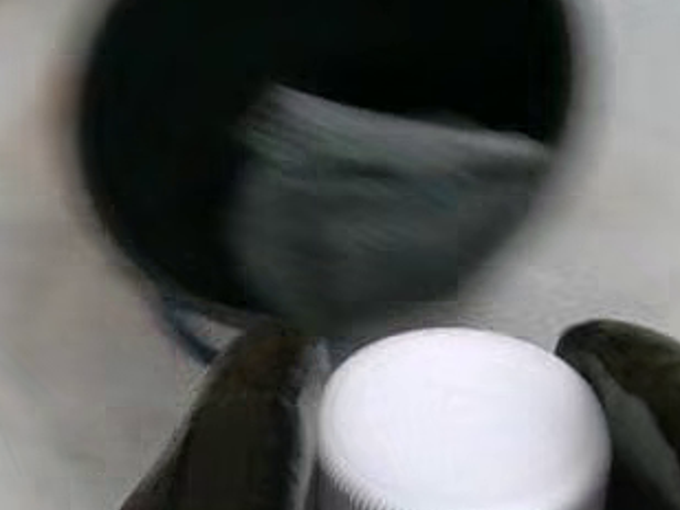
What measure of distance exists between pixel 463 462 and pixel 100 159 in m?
0.465

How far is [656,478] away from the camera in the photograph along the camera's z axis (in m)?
0.073

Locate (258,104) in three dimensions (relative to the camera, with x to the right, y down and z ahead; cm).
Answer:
(-6.1, -11.0, 66.1)

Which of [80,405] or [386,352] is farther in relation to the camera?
[80,405]

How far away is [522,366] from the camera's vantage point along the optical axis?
0.091 m

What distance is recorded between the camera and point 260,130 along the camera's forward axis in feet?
2.237

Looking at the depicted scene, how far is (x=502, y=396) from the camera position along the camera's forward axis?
3.45 inches

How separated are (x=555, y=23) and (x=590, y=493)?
0.443 m

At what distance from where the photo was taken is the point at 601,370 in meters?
0.087

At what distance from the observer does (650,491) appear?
0.074 metres

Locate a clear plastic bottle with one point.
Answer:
(463,469)

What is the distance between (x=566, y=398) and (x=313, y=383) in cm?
2.5

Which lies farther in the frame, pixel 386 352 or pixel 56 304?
pixel 56 304

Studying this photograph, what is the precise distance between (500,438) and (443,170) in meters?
0.566

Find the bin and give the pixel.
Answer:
(331, 82)

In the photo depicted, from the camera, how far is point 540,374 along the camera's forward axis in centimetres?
9.0

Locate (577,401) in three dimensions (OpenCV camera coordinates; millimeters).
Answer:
(23, 14, 87)

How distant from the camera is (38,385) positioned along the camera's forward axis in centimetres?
78.1
